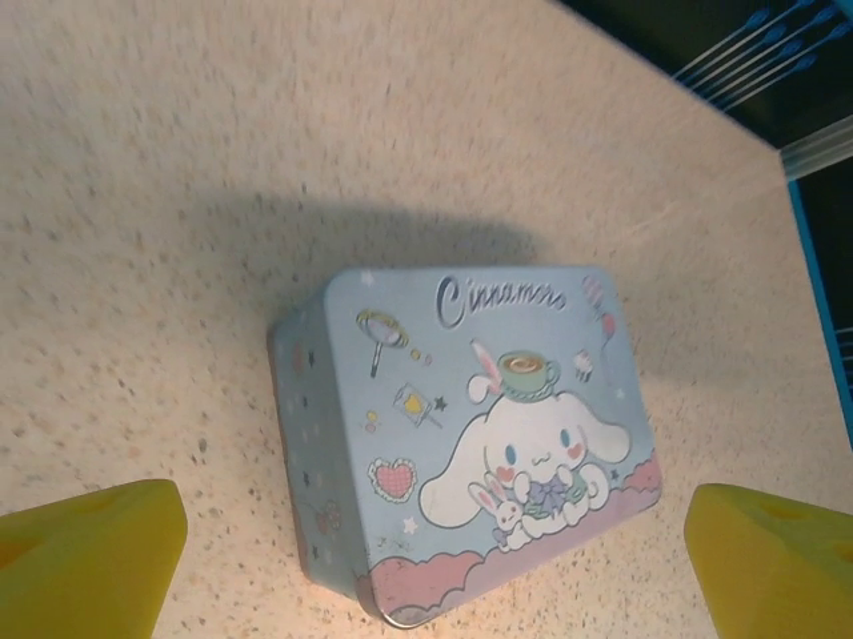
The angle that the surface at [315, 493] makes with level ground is 88°.
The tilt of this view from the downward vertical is 37°.
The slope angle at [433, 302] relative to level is 0°.
